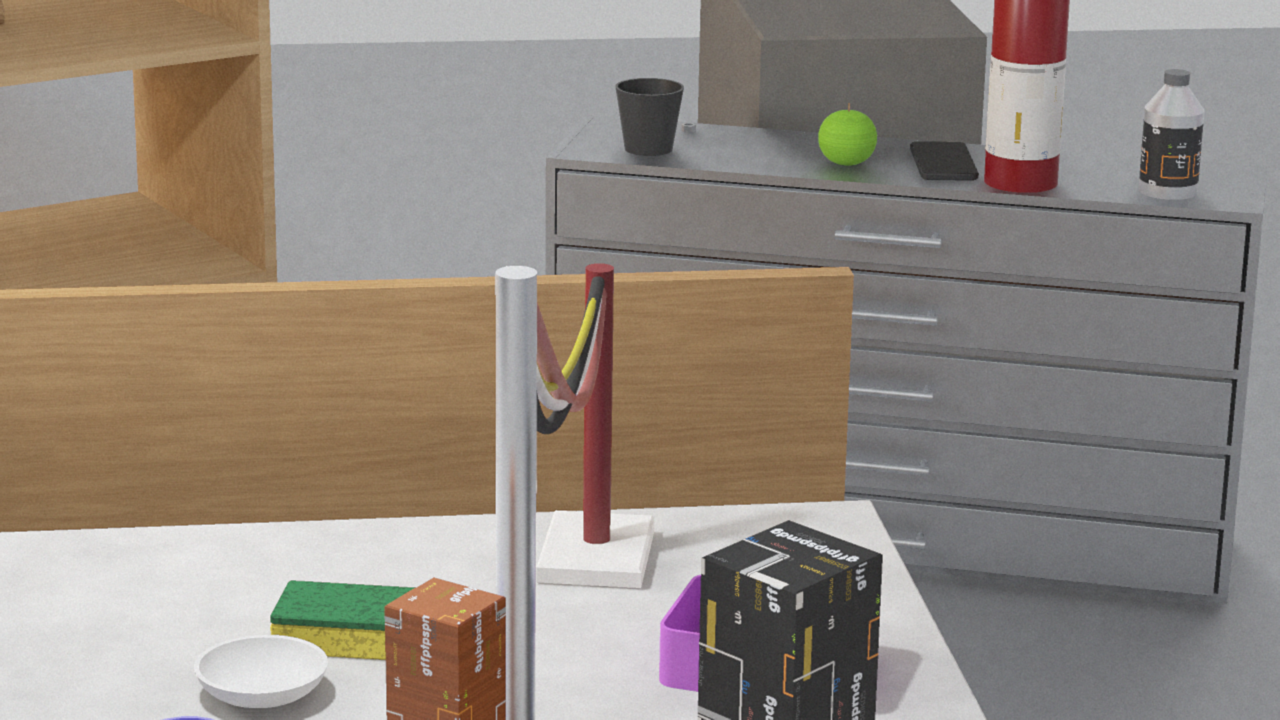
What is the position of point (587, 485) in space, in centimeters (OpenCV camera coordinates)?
(-3.5, 8.5, 199.8)

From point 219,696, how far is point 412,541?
28.7 cm

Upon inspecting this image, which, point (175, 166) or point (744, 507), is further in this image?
point (175, 166)

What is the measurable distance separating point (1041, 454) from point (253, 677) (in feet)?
6.19

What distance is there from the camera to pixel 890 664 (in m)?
1.88

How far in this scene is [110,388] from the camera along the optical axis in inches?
85.56

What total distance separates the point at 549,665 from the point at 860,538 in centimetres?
29.7

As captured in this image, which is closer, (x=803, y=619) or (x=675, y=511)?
(x=803, y=619)

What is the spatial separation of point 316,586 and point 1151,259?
1.77 meters

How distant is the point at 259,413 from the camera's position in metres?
2.19

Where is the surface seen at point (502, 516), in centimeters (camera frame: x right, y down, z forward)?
(-7.3, 8.3, 156.7)

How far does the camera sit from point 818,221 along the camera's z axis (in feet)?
11.62

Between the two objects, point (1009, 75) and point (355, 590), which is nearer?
point (355, 590)

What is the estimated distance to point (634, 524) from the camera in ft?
6.71

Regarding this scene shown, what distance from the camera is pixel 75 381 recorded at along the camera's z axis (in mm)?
2168

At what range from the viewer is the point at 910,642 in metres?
1.91

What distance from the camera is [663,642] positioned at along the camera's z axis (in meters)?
1.83

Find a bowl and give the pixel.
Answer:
(260, 670)
